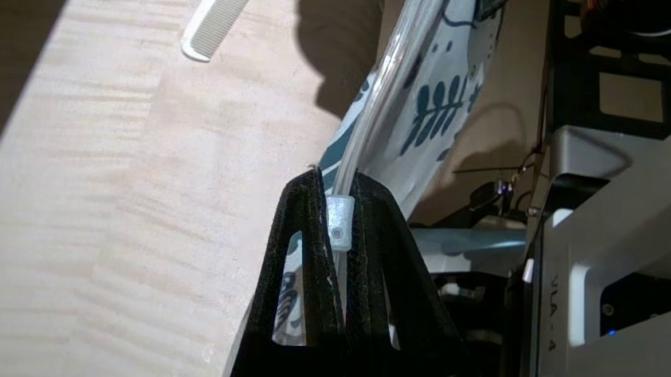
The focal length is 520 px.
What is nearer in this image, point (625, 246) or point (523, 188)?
point (625, 246)

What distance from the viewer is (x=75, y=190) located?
28.3 centimetres

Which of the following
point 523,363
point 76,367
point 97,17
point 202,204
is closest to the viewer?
point 76,367

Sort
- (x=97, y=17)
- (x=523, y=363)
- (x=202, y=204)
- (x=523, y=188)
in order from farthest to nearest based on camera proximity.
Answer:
(x=523, y=188) → (x=523, y=363) → (x=97, y=17) → (x=202, y=204)

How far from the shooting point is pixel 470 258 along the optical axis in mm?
852

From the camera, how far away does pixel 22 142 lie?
0.29 meters

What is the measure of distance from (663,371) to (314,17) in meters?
0.29

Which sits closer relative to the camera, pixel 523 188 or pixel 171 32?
pixel 171 32

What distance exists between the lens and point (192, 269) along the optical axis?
272 millimetres

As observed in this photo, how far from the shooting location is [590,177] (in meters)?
0.48

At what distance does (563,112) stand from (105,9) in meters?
0.41

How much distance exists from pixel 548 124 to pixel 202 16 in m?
0.35

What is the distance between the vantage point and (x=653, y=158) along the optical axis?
0.33m

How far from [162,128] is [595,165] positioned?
14.94 inches

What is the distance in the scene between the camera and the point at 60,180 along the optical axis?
28.5 centimetres

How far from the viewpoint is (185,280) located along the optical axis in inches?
10.58

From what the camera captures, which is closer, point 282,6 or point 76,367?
point 76,367

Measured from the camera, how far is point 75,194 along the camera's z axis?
0.28 m

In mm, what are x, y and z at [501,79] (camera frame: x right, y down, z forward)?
(407, -268, 1320)

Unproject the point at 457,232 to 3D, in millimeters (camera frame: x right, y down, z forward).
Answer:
(199, 72, 865)

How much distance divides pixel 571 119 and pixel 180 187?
386 millimetres

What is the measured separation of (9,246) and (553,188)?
0.44 meters

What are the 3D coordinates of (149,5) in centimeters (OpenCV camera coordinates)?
(-12.6, -12.4, 34.5)
